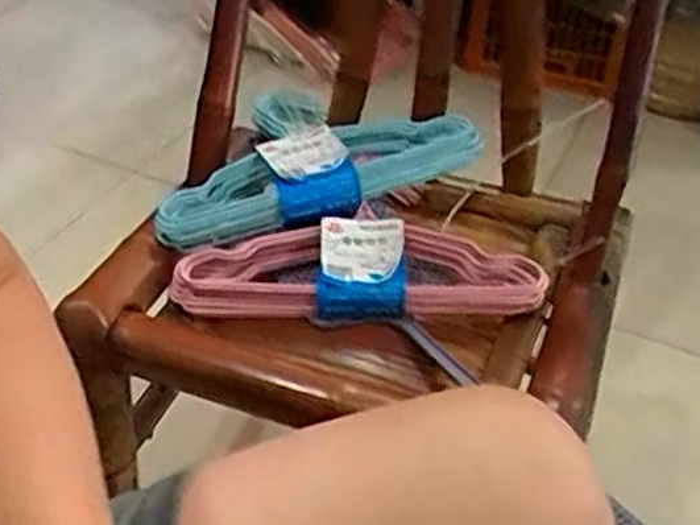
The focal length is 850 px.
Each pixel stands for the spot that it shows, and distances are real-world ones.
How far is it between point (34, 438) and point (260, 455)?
0.13m

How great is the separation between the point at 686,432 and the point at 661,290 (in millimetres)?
236

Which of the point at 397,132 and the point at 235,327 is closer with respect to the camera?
the point at 235,327

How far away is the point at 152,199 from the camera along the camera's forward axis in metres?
1.34

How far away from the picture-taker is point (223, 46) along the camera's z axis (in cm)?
77.4

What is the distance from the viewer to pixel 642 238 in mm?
1233

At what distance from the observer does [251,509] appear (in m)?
0.42

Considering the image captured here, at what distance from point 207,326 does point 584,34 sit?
1104 millimetres

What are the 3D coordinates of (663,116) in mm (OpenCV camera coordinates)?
(575, -267, 1552)

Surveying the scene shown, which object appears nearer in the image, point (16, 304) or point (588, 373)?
point (16, 304)

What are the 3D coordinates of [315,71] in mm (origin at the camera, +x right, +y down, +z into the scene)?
(-63, -351, 1562)

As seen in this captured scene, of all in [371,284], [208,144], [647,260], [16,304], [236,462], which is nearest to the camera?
[16,304]

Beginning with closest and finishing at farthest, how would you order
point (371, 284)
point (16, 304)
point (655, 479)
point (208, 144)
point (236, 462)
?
point (16, 304) → point (236, 462) → point (371, 284) → point (208, 144) → point (655, 479)

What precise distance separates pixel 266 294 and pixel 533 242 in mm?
255

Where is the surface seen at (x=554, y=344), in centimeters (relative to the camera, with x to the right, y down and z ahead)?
(16.5, 6.7, 68.5)

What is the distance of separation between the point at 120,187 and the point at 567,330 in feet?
2.96

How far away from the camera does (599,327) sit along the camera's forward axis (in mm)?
657

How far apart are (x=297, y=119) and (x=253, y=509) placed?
1.501ft

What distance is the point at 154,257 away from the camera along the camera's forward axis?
0.69 m

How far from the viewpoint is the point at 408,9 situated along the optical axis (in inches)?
63.45

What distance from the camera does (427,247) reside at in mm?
715

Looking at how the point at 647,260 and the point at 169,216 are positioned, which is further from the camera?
the point at 647,260

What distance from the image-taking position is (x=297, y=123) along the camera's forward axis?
794 mm
